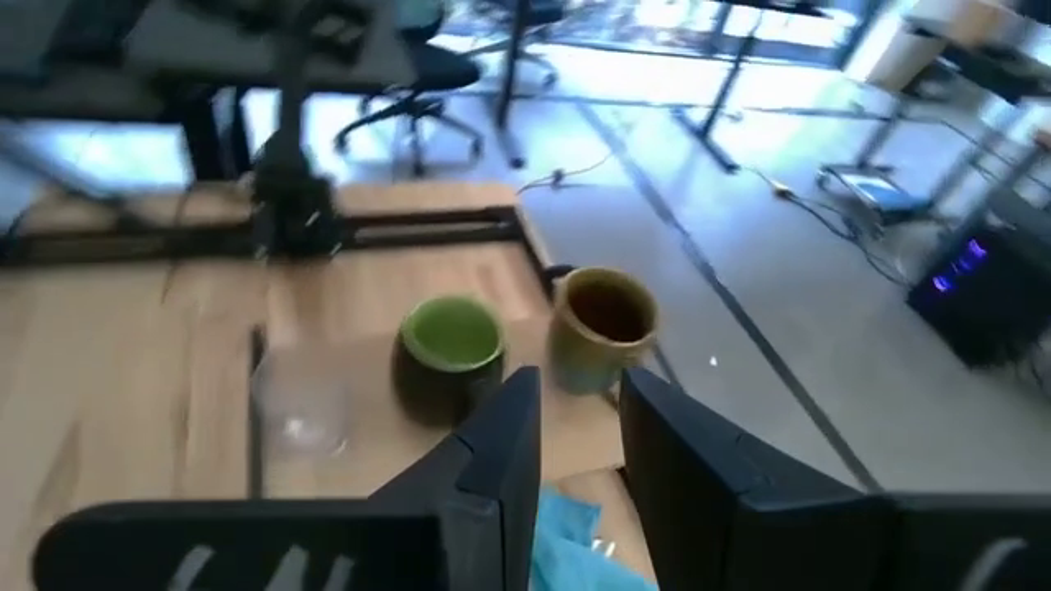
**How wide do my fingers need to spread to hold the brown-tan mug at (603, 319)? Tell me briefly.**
10 cm

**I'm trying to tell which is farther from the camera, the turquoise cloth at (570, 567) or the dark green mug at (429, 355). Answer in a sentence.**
The turquoise cloth is more distant.

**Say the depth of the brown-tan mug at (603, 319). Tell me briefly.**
56 cm.

